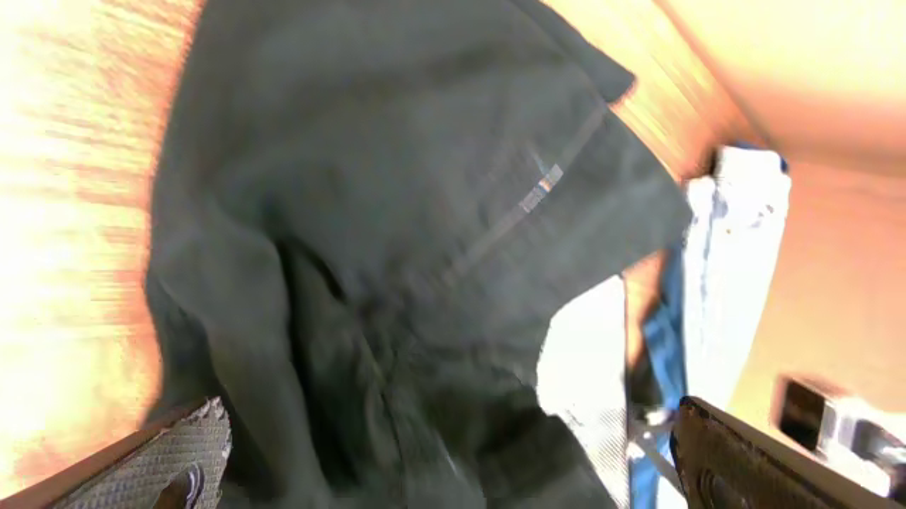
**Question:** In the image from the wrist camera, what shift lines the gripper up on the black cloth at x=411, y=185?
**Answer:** left by 1.7 centimeters; up by 1.5 centimeters

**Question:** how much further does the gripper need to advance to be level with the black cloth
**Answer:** 11.2 centimeters

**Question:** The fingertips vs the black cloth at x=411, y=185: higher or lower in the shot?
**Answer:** lower

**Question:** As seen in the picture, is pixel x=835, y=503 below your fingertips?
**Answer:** yes

